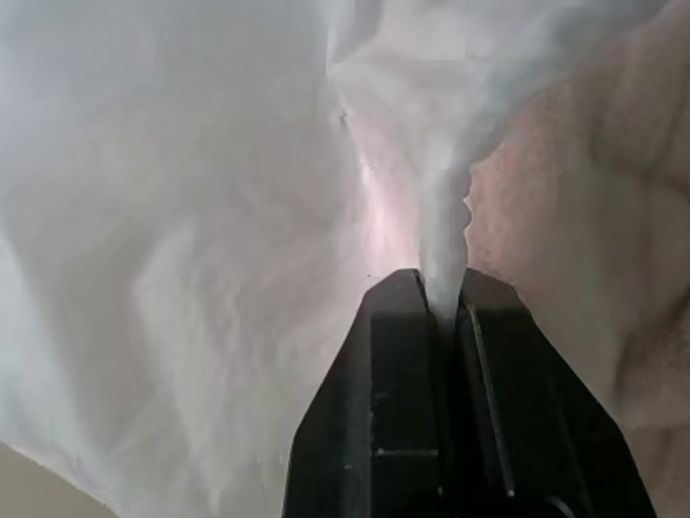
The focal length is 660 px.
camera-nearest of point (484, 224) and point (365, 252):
point (484, 224)
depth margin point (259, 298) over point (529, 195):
25 mm
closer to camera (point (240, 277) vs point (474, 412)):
point (474, 412)
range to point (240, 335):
130 mm
